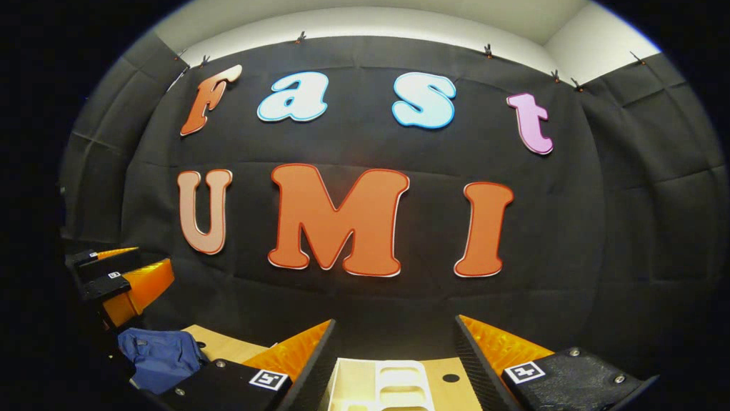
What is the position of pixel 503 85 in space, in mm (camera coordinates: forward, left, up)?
(571, -449, 477)

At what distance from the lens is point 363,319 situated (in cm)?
58.8

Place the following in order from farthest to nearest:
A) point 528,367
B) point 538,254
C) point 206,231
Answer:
point 206,231 → point 538,254 → point 528,367

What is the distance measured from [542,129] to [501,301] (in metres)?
0.647

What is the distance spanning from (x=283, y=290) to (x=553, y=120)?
1082 millimetres

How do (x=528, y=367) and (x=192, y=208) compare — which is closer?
(x=528, y=367)

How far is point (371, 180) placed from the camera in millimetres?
569

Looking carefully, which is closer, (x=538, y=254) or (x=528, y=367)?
(x=528, y=367)

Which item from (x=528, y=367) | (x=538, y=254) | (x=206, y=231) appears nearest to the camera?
(x=528, y=367)

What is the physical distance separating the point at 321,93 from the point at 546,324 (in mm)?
1164

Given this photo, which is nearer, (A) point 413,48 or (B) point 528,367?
(B) point 528,367

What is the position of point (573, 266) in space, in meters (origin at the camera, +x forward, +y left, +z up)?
(0.516, -0.712, -0.224)

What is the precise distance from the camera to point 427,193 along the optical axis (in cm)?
56.3

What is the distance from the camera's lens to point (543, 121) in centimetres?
54.6

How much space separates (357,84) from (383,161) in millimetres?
299

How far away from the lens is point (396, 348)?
23.24 inches

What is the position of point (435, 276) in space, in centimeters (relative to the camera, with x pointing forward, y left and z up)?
(56.7, -18.6, -21.4)

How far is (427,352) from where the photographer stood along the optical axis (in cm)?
58.5

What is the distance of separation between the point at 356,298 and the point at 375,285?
0.070 meters

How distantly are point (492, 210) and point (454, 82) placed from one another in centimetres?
46.4

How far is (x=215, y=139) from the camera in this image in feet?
2.022

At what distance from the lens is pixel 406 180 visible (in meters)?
0.564

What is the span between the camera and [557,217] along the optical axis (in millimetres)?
534
